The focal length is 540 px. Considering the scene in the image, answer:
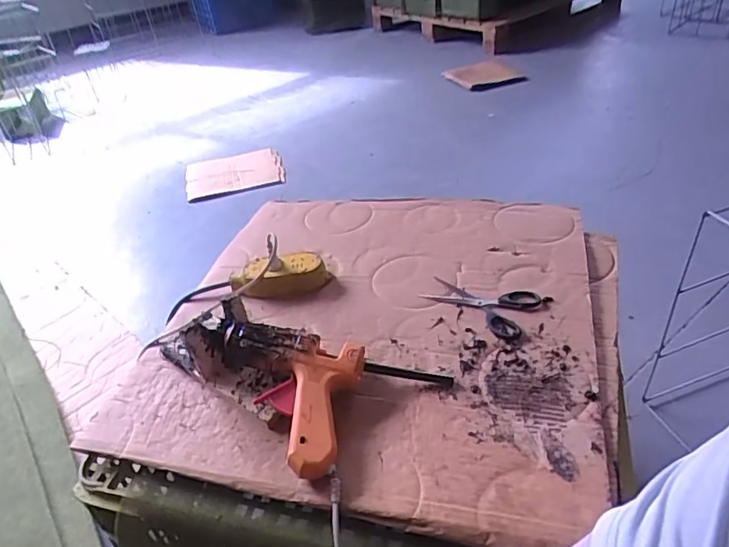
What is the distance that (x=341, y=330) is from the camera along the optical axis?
0.692m

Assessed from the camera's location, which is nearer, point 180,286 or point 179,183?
point 180,286

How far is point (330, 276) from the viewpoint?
0.767 meters

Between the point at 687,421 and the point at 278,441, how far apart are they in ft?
2.439

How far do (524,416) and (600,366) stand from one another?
0.116m

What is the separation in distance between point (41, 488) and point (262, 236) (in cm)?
54.5

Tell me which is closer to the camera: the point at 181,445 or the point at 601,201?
the point at 181,445

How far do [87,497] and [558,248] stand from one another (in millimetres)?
671

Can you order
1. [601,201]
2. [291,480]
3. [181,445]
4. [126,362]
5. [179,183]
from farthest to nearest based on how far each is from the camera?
[179,183] → [601,201] → [126,362] → [181,445] → [291,480]

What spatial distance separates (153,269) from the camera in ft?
4.740

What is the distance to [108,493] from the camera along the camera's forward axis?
0.568m

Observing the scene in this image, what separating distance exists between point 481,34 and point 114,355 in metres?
2.281

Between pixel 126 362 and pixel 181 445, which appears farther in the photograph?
pixel 126 362

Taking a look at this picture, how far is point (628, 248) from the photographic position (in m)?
1.526

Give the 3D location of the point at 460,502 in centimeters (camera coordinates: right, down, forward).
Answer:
(8.8, 20.9, 49.1)

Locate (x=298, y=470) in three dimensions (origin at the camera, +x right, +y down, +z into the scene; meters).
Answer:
(-0.063, 0.188, 0.513)

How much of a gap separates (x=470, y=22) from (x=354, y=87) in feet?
2.298

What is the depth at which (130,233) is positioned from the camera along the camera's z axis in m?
1.606

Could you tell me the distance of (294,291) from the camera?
756mm

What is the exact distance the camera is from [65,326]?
1.283 m

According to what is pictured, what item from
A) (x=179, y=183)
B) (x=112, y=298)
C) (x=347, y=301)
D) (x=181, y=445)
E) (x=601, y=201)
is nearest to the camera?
(x=181, y=445)

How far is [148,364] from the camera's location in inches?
26.77

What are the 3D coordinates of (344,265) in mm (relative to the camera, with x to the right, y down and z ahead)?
(-31, -12, 809)
